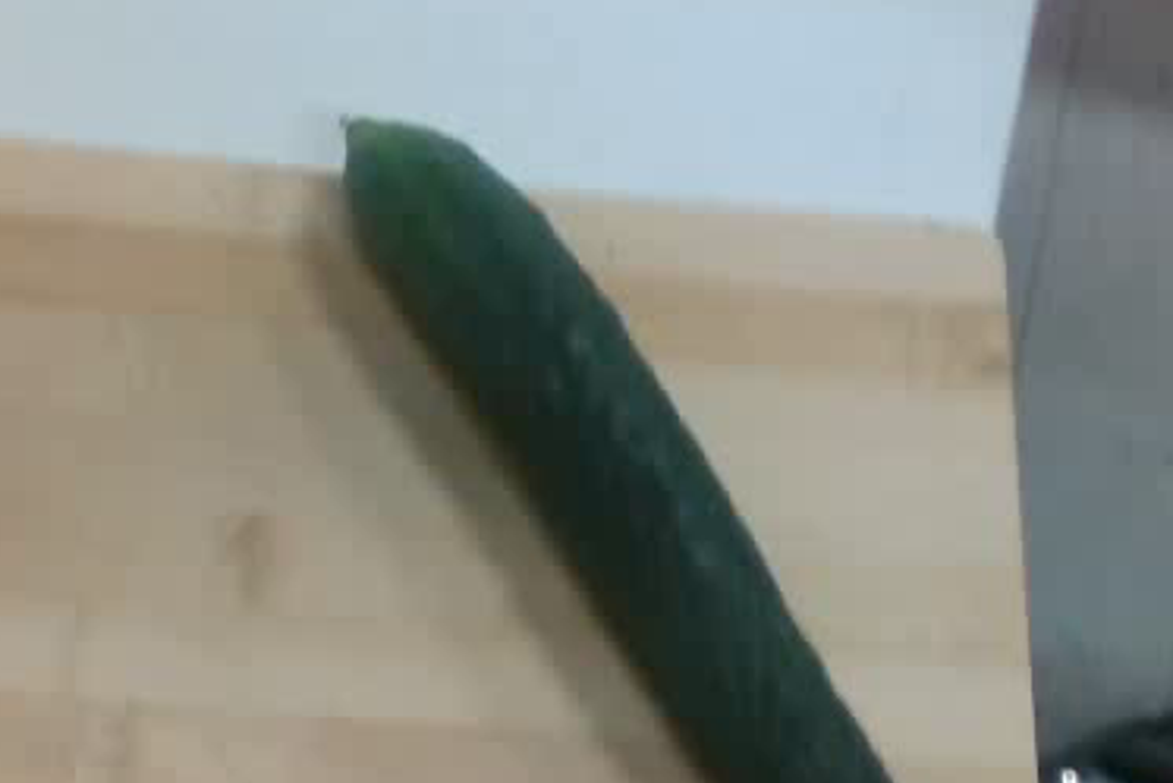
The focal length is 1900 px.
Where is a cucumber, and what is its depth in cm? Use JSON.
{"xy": [473, 265], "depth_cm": 43.4}
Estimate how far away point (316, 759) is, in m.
0.429
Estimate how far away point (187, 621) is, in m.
0.436
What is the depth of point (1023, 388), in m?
1.077
